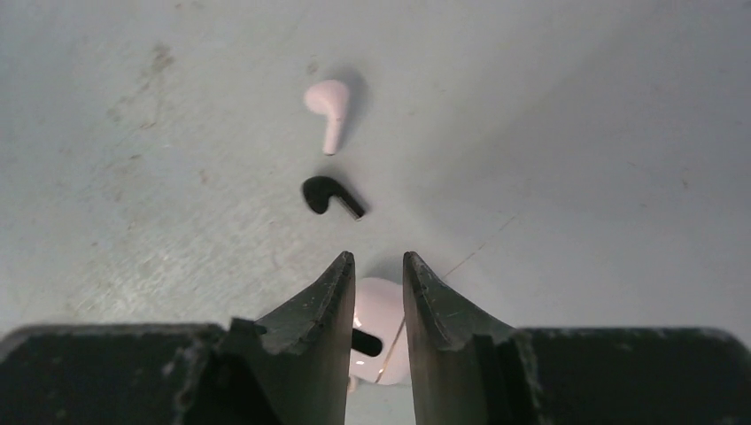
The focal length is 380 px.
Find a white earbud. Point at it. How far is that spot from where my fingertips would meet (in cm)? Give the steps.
Where the fingertips would meet: pixel (376, 259), depth ≈ 14.9 cm
White earbud: pixel (327, 95), depth ≈ 15.7 cm
Forward = object depth - fingertip depth = 15.7 - 14.9 = 0.8 cm
Right of the fingertips ≈ -2.0 cm
Down from the fingertips ≈ -6.6 cm
Distance = √(forward² + right² + down²) = √(0.8² + (-2.0)² + (-6.6)²) = 6.9 cm
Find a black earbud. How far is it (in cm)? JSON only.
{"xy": [321, 188], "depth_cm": 17.6}
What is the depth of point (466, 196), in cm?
17.2
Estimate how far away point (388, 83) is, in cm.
16.1
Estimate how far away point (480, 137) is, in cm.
16.3
